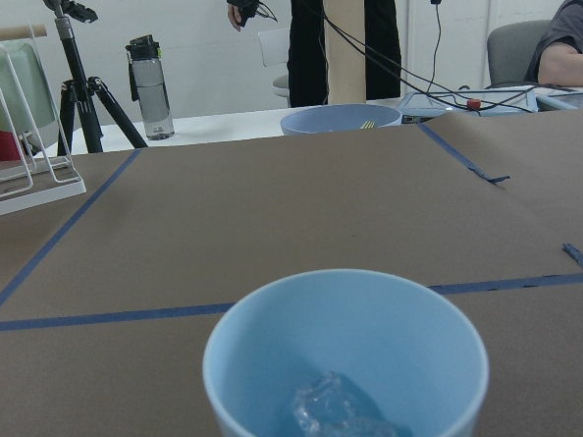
* **how much farther point (152, 44) is than point (496, 166):** 55 centimetres
* **point (547, 184) z-depth:** 43 centimetres
* **which nearer point (408, 316) vs point (494, 366):** Point (408, 316)
